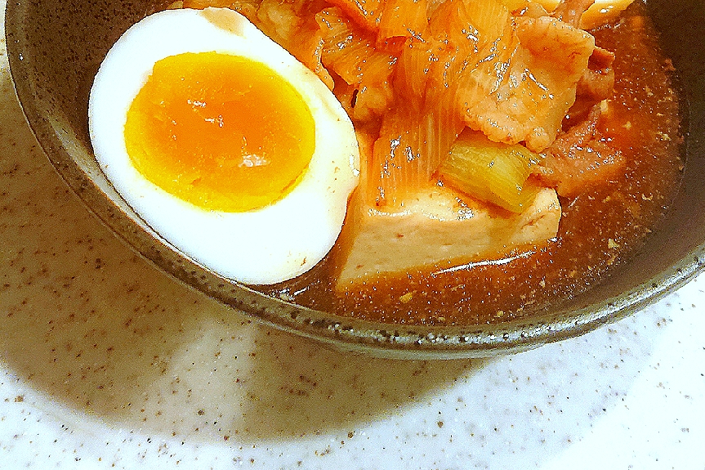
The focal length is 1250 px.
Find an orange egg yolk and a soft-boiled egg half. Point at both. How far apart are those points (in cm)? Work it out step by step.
Orange egg yolk: at (220, 131), depth ≈ 22.2 cm
Soft-boiled egg half: at (225, 144), depth ≈ 22.1 cm
Offset in the image plane ≈ 0.3 cm
Depth offset = 22.2 − 22.1 = 0.1 cm
Distance = √(offset in the image plane² + depth offset²) = √(0.3² + 0.1²) = 0.3 cm
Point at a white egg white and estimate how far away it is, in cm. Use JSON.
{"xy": [227, 232], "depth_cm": 21.5}
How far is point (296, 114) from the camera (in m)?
0.23
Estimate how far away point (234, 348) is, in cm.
22.7
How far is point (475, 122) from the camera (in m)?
0.23
